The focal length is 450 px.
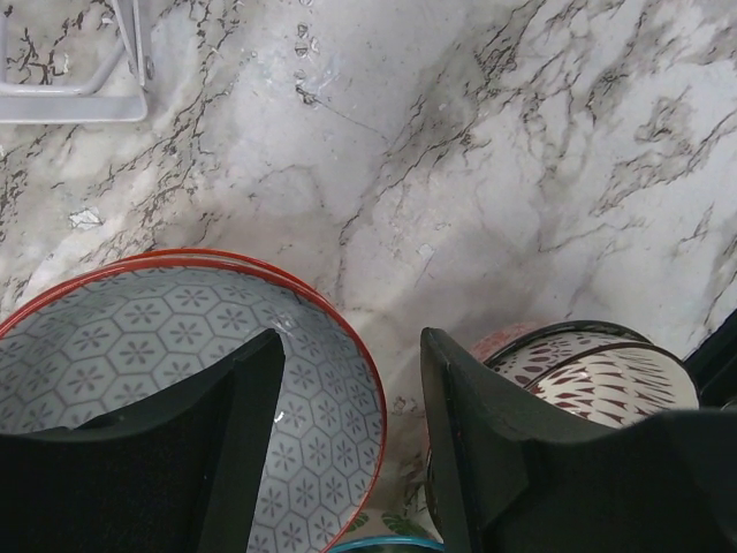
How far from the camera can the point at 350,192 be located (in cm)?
19.5

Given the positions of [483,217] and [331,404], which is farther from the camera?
[483,217]

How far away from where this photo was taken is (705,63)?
0.21 meters

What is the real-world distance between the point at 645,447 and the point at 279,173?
174mm

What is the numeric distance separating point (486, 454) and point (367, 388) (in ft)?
0.28

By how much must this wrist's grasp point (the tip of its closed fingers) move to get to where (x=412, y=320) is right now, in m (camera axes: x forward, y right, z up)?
(0.067, 0.026, 0.000)

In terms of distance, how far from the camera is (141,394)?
162mm

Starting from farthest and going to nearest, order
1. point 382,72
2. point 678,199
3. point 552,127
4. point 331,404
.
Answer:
point 678,199, point 552,127, point 382,72, point 331,404

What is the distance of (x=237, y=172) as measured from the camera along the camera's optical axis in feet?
0.60

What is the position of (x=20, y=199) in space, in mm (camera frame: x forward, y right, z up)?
(169, -133, 31)

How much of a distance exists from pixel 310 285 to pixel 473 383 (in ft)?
0.39

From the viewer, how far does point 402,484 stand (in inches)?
9.43

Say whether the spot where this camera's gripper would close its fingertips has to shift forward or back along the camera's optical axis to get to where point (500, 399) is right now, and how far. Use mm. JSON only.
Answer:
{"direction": "back", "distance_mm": 62}

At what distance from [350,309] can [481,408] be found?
131 millimetres

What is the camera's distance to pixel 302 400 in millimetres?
167

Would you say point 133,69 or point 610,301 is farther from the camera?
point 610,301

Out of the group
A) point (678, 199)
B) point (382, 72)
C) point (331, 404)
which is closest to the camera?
point (331, 404)

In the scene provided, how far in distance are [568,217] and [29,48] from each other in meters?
0.23

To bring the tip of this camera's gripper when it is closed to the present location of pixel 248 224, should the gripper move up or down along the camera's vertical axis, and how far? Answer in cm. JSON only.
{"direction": "up", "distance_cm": 4.3}

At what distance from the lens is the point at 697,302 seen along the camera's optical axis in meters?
0.25

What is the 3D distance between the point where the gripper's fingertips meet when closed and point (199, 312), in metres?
0.06

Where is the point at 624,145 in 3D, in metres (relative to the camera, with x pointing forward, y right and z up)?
(0.217, 0.122, 0.066)

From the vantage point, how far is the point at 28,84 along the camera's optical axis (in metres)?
0.16

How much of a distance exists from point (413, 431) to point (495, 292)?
83mm

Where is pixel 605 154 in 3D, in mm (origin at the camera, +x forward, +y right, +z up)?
(216, 112, 62)

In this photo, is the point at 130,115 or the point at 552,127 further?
the point at 552,127

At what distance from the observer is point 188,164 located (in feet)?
0.58
